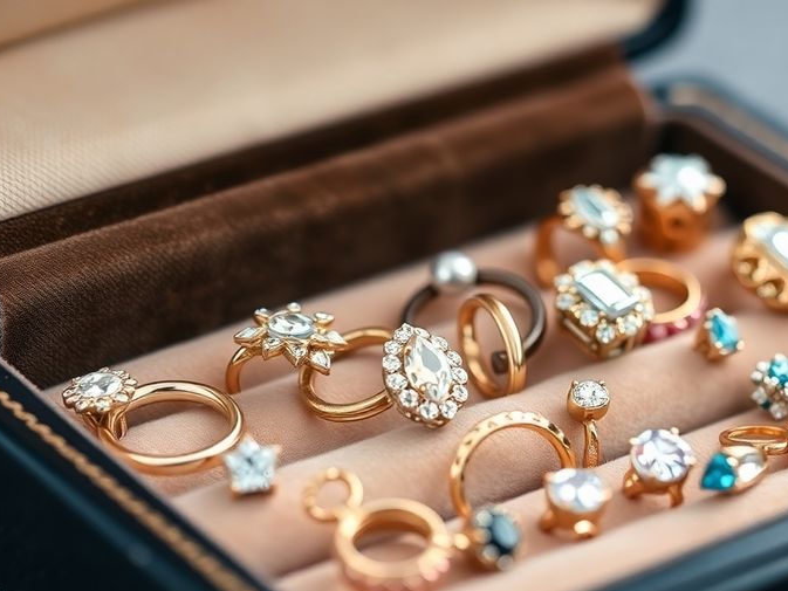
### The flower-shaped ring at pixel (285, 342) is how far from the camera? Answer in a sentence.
The flower-shaped ring at pixel (285, 342) appears at a camera distance of 0.321 m.

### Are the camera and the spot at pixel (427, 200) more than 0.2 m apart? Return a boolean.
True

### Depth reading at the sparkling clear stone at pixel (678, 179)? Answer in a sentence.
The sparkling clear stone at pixel (678, 179) has a depth from the camera of 0.361 m.

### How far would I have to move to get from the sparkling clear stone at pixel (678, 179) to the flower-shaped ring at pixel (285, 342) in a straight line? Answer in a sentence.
The 3D distance between the sparkling clear stone at pixel (678, 179) and the flower-shaped ring at pixel (285, 342) comes to 0.082 m.

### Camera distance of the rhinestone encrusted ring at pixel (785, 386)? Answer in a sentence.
The range from the camera to the rhinestone encrusted ring at pixel (785, 386) is 0.324 m.

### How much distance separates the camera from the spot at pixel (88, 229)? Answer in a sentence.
From where the picture was taken, the spot at pixel (88, 229) is about 0.336 m away.

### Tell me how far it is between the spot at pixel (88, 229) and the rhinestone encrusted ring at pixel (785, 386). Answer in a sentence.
The estimated distance from the rhinestone encrusted ring at pixel (785, 386) to the spot at pixel (88, 229) is 0.117 m.

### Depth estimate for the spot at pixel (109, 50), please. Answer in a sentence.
In this image, the depth of the spot at pixel (109, 50) is roughly 0.359 m.

